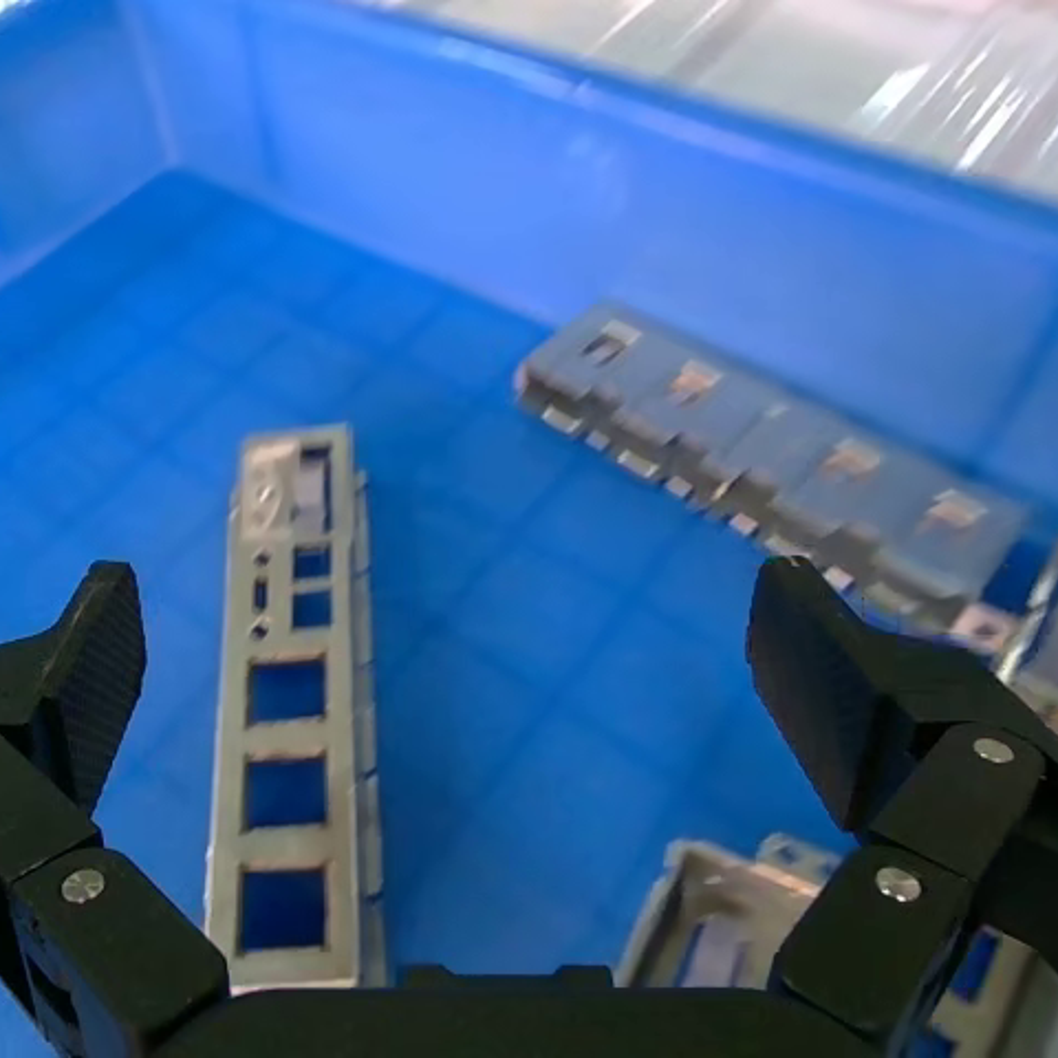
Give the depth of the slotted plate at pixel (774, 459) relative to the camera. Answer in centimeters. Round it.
23cm
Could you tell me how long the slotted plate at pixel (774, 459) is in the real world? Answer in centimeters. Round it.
12cm
